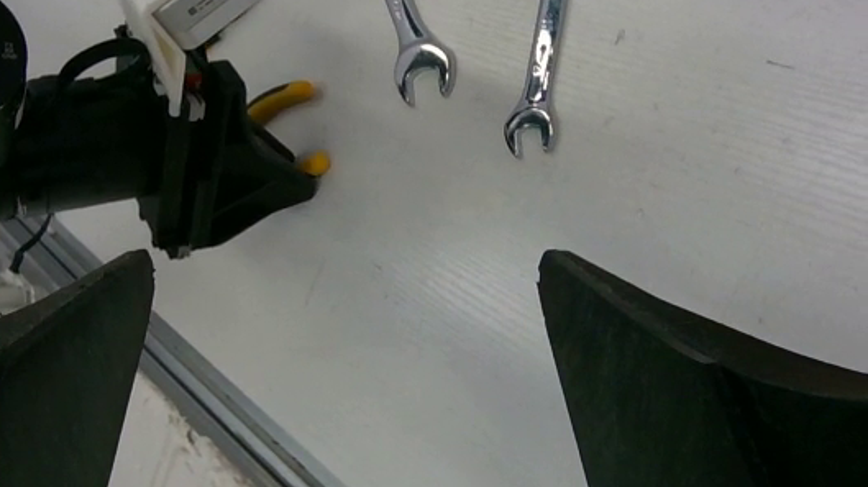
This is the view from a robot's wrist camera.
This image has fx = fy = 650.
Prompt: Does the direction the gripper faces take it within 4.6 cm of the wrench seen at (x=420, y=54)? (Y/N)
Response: N

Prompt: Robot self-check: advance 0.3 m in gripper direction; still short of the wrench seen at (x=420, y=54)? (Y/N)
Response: N

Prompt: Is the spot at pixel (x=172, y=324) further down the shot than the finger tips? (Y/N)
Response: Y

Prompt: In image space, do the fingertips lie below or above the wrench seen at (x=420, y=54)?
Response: below

